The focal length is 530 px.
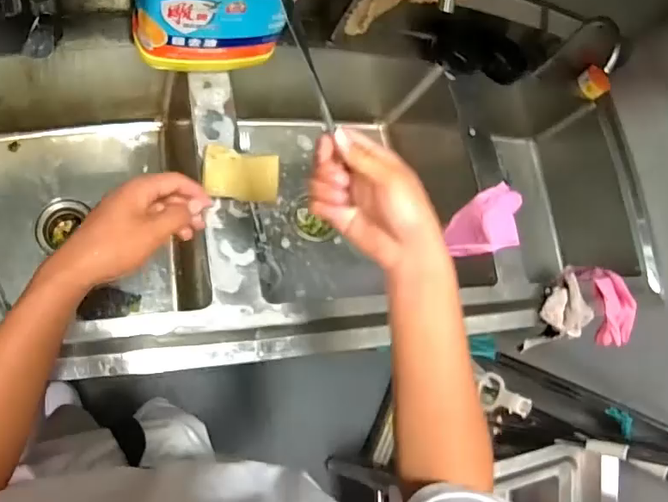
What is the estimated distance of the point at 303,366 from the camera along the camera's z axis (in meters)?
1.41

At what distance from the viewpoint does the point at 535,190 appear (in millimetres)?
1322

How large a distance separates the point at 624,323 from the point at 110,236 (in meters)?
0.99

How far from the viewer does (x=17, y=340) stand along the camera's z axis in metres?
0.32

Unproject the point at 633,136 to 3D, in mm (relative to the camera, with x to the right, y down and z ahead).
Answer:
(711, -282, 1081)

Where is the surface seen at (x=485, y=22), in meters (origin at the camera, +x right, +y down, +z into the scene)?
(0.334, -0.476, 1.012)

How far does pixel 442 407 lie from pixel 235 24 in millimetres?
519

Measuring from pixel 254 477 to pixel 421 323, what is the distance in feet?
0.67

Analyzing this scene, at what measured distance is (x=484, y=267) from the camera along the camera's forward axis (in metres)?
0.86

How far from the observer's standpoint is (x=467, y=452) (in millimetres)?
408

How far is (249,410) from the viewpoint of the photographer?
4.702 ft

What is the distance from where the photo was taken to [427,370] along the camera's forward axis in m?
0.41

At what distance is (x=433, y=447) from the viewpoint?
410 mm

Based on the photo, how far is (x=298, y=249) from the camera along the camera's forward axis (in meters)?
0.99

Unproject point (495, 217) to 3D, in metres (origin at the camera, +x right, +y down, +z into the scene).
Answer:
(0.279, -0.062, 0.883)
